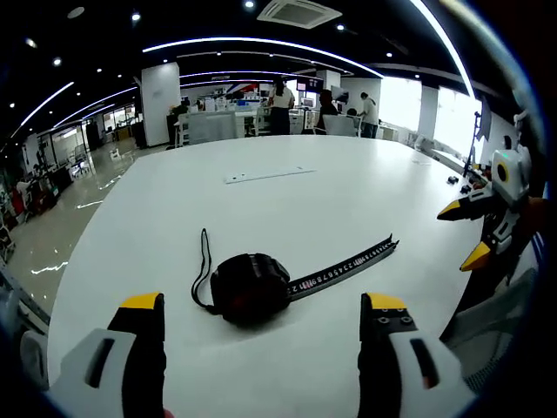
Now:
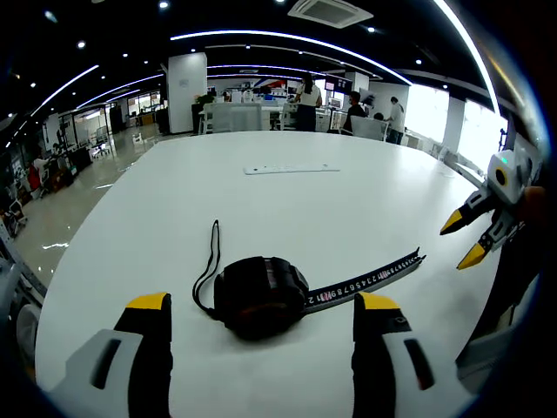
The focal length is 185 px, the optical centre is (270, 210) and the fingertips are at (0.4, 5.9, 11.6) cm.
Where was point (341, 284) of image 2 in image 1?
[320, 272]
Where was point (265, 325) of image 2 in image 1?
[256, 312]
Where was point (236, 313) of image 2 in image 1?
[230, 304]
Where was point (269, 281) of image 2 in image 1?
[255, 272]
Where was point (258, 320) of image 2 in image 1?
[250, 309]
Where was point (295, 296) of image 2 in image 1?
[278, 283]
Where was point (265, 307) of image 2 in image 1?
[254, 295]
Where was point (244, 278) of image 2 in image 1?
[235, 272]
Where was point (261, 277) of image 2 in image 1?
[248, 269]
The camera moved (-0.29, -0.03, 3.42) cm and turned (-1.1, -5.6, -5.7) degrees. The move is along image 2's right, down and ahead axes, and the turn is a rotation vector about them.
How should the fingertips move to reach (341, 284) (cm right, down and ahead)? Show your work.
In image 1: (320, 272)
Lens distortion: too large to triangulate
Estimated depth ≈ 20.8 cm
Right of the camera ≈ 9.1 cm
Down from the camera ≈ 9.3 cm
From the fingertips = (right, down, depth) - fingertips = (9.1, 9.3, 20.8) - (0.4, 5.9, 11.6) = (8.7, 3.4, 9.2) cm
Between the fingers? no
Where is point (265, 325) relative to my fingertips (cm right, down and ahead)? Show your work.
In image 1: (256, 312)
Lens distortion: too large to triangulate
Estimated depth ≈ 16.0 cm
Right of the camera ≈ -0.4 cm
Down from the camera ≈ 11.5 cm
From the fingertips = (right, down, depth) - fingertips = (-0.4, 11.5, 16.0) - (0.4, 5.9, 11.6) = (-0.8, 5.6, 4.4) cm
Between the fingers? no
